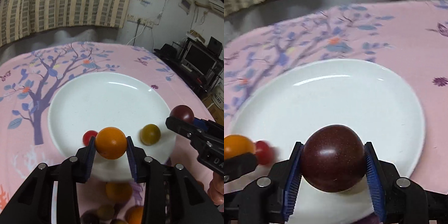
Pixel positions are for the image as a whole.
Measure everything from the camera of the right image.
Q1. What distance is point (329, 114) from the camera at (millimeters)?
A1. 261mm.

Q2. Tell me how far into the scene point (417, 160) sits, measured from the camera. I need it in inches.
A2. 6.1in.

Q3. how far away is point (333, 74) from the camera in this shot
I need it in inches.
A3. 11.8in.

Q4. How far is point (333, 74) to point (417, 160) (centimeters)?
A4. 19.6cm.

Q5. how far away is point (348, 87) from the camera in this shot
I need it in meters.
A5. 0.279m.

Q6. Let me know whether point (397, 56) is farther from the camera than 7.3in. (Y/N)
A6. Y.

